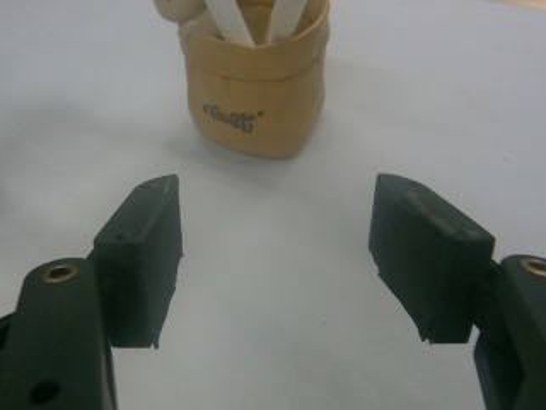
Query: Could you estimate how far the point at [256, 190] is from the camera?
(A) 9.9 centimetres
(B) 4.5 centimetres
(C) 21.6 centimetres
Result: (C) 21.6 centimetres
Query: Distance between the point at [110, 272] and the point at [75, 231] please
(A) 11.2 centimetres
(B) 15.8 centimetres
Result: (B) 15.8 centimetres
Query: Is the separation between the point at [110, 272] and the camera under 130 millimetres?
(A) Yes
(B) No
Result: (A) Yes
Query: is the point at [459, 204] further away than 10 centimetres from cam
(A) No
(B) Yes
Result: (B) Yes
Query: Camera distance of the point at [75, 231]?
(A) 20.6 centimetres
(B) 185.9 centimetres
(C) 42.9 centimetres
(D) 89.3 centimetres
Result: (A) 20.6 centimetres
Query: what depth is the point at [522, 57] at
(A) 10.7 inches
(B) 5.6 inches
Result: (A) 10.7 inches
